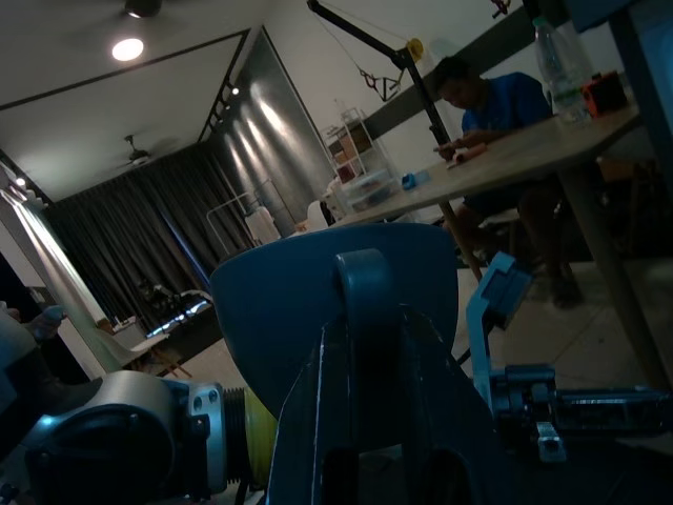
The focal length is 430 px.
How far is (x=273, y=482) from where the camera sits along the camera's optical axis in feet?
0.216

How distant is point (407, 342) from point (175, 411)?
0.799 ft

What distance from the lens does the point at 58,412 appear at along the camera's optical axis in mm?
250

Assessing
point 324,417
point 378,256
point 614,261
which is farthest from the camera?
point 614,261

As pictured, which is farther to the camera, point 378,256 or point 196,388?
point 196,388

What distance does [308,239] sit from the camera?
110 mm

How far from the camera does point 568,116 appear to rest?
963mm

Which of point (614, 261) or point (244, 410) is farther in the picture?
point (614, 261)

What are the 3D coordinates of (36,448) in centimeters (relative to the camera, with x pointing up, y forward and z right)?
(-11.3, 23.4, -16.6)

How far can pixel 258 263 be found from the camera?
0.114 m

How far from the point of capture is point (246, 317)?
0.115 metres

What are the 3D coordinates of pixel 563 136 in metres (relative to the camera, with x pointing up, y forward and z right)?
(0.236, 0.921, 0.493)

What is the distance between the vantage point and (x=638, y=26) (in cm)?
43.2

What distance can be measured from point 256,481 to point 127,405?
3.95 inches

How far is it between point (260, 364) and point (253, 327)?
0.010m

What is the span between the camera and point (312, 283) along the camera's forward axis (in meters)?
0.109

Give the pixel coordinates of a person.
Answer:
(489, 100)
